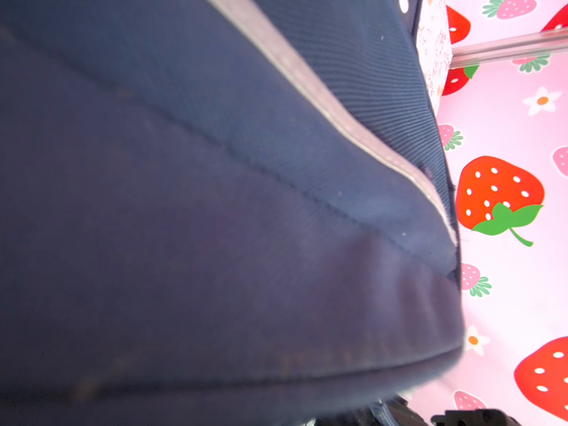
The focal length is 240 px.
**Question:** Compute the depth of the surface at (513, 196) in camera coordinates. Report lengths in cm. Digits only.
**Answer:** 55.2

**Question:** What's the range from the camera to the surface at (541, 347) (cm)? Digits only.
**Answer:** 48.1

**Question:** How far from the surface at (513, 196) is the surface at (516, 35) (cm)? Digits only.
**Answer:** 36.3

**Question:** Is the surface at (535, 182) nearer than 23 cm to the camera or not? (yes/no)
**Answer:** no

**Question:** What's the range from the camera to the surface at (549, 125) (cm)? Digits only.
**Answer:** 53.3

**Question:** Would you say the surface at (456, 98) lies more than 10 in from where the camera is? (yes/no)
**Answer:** yes

